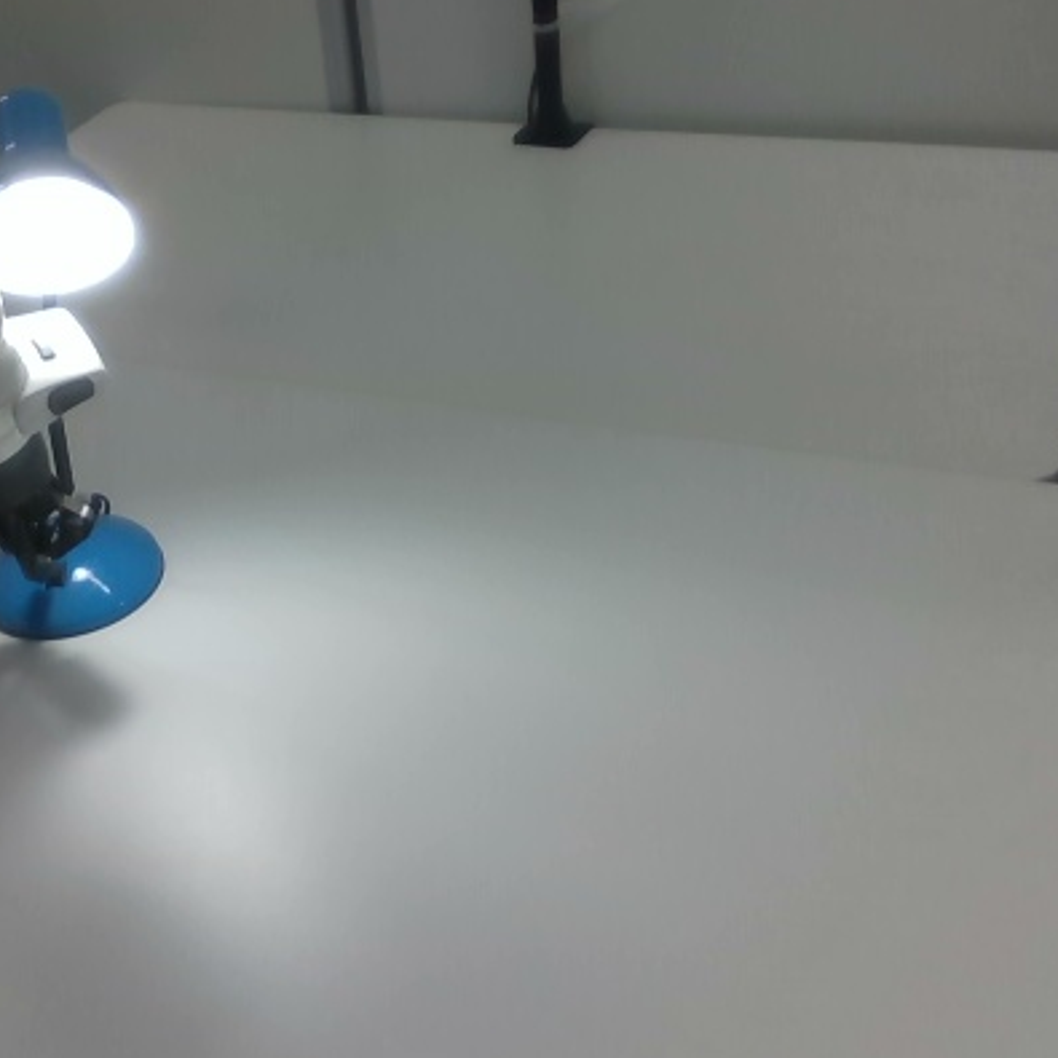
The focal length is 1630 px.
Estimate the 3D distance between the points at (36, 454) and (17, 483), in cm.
2.3
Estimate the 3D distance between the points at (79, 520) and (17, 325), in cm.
14.3
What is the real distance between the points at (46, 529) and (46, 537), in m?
0.007
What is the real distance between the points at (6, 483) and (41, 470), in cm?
3.1
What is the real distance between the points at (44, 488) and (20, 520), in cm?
3.3
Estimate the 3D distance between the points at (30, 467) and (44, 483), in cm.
2.5
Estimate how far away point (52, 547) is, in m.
1.120
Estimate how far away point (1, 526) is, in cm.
111.2
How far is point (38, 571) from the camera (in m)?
1.157
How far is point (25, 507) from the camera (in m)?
1.084
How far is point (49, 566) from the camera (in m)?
1.156
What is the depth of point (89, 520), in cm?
109.0
